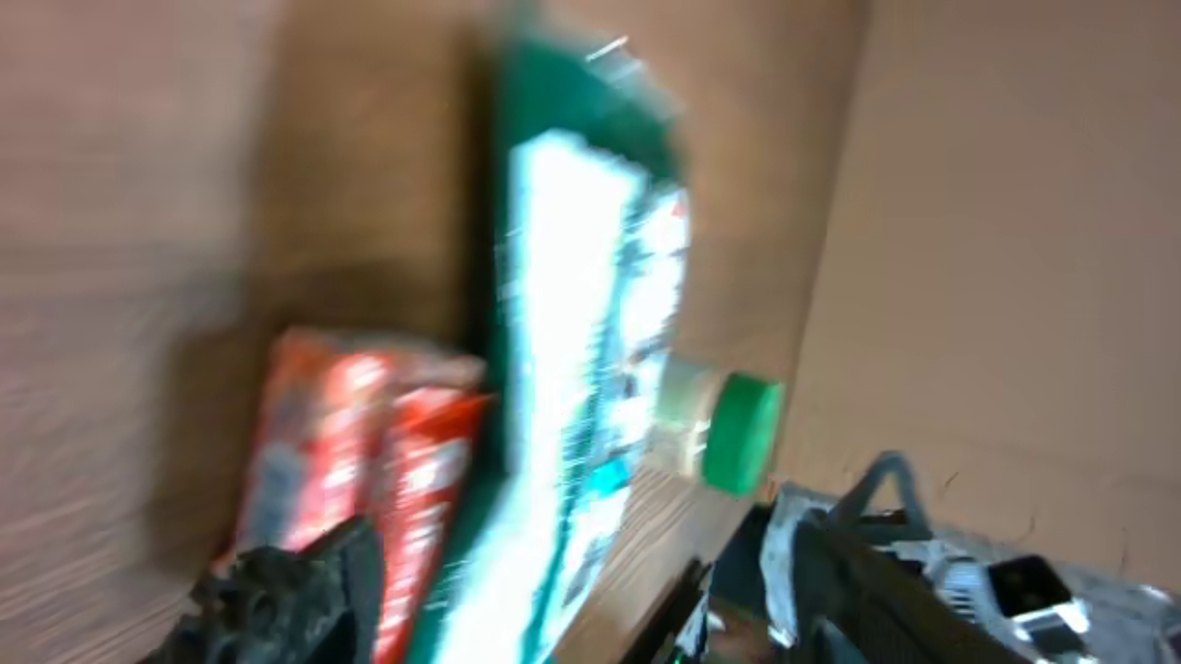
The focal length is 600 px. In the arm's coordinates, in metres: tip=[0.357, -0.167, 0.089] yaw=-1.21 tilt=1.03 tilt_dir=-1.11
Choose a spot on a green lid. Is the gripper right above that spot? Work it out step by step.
Green lid: at (744, 423)
Spot straight below the gripper: (223, 385)
Offset right in the image ~ 0.202 m
Offset up in the image ~ -0.086 m
Image right, in the arm's axes = (cos(yaw), sin(yaw)) = (cos(-1.21), sin(-1.21)) = (0.353, -0.936)
Image up, in the arm's axes = (-sin(yaw), cos(yaw)) = (0.936, 0.353)
Move = offset right * image right + offset up * image up = 0.202 * (0.353, -0.936) + (-0.086) * (0.936, 0.353) = (-0.009, -0.219) m
Goal = tip + move = (0.357, -0.167) + (-0.009, -0.219) = (0.348, -0.386) m
Distance to move = sqrt((-0.009)**2 + (-0.219)**2) = 0.219 m
Lined up (within 0.02 m)? 0.219 >= 0.02, so no
